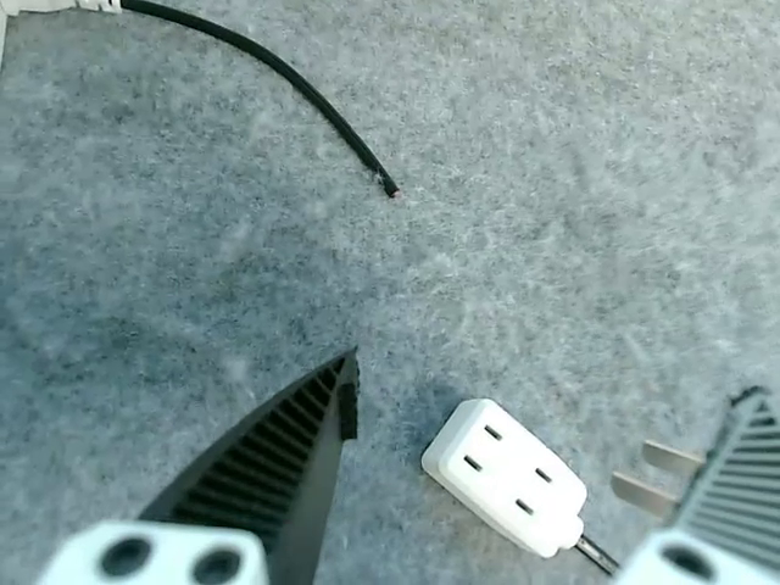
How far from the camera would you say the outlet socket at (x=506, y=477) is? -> Measured from the camera, the outlet socket at (x=506, y=477) is 13.3 centimeters away.
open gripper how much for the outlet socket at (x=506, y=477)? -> The outlet socket at (x=506, y=477) measures 2.3 centimeters across.
